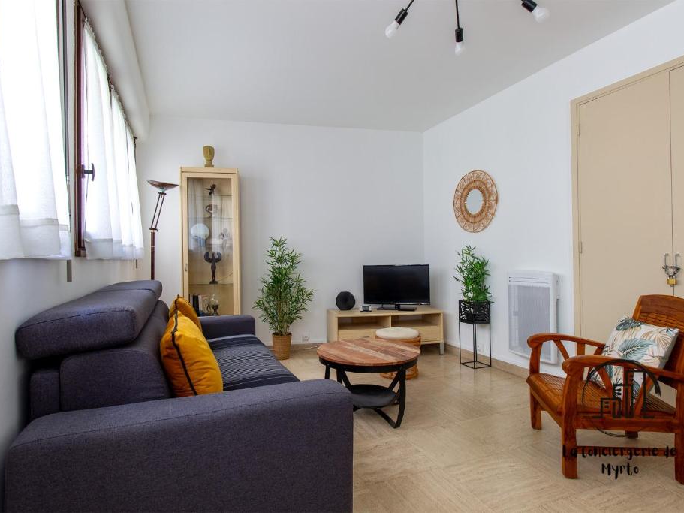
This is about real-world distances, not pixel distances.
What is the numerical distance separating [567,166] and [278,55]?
249cm

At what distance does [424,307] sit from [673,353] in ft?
9.99

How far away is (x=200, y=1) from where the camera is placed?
2674 millimetres

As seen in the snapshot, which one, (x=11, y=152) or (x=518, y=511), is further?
(x=518, y=511)

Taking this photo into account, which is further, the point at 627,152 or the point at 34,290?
the point at 627,152

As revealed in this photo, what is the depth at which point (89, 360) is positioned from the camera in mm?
1391

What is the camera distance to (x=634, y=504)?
1977mm

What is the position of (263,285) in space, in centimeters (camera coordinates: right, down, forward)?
(-92, 34, 507)

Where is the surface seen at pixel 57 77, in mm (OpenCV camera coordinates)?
(-1145, -718, 1718)

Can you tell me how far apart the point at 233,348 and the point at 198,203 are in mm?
2377

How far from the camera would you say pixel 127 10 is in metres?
2.75

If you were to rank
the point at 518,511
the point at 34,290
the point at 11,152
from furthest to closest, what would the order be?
the point at 518,511, the point at 34,290, the point at 11,152

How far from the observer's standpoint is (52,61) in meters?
1.69

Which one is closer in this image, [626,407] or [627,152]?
[626,407]

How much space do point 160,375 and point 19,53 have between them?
44.0 inches

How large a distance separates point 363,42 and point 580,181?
1985 mm

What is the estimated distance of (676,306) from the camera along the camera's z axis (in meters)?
2.39

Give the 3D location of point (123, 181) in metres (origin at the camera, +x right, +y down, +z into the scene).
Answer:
(-1.64, -0.56, 3.22)

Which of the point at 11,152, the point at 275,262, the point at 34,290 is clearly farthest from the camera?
the point at 275,262

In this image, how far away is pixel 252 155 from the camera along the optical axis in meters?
5.11

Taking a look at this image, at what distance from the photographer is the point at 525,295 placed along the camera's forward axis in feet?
13.0

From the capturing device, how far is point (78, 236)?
6.93 feet

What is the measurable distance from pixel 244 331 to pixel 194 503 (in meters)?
2.18
